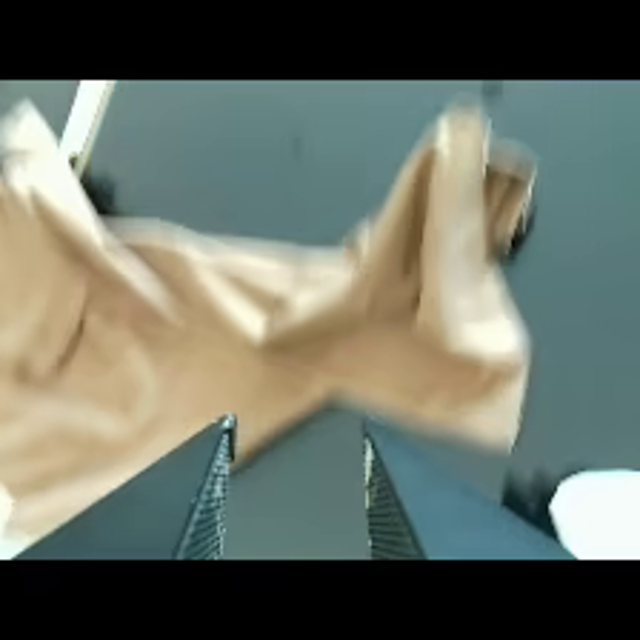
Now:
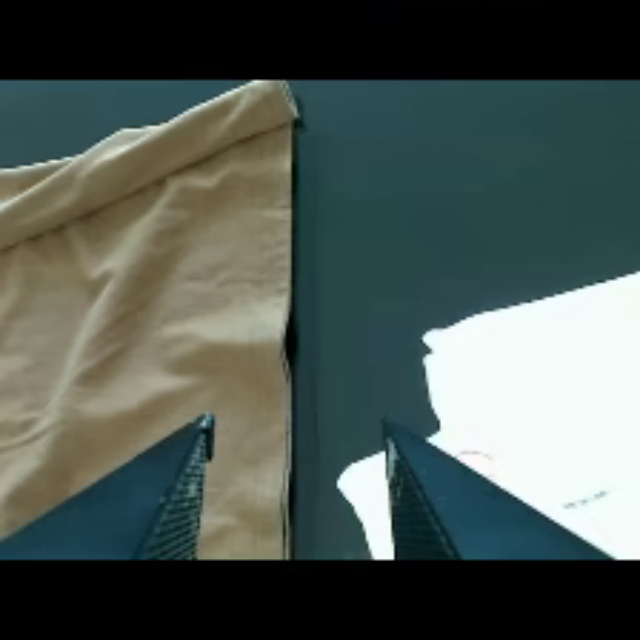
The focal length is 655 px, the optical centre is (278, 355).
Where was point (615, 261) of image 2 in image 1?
out of view
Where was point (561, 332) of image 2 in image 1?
out of view
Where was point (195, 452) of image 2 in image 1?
on the gripper
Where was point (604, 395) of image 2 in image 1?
out of view
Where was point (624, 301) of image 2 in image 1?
out of view
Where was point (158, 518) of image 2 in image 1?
on the gripper
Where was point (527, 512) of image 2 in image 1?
on the gripper
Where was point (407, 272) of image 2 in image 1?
out of view
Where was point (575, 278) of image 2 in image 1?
out of view
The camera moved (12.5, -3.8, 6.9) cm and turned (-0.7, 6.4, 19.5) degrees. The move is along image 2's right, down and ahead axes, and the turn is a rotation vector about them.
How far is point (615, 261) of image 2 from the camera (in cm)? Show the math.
Match in image 1: out of view, so can't triangulate
Depth ≈ 38.9 cm
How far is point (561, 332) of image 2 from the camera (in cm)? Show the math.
Match in image 1: out of view, so can't triangulate
Depth ≈ 39.1 cm
